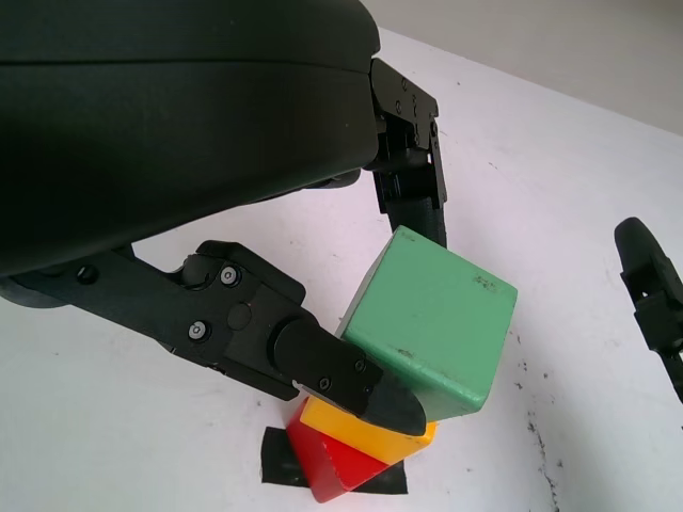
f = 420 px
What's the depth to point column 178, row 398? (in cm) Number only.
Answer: 22.6
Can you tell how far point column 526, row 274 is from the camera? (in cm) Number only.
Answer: 36.0
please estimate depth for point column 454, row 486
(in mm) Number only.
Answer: 244
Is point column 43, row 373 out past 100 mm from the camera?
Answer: yes
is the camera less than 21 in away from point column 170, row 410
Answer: yes
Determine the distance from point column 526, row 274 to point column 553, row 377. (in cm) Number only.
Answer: 8.9
